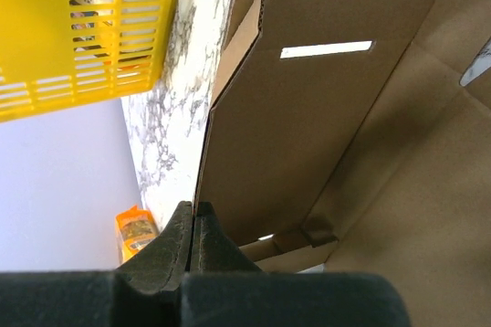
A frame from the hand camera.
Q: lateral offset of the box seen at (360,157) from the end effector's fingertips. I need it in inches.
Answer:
3.0 inches to the right
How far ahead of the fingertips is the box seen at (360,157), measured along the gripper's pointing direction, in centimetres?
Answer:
approximately 3.1 centimetres
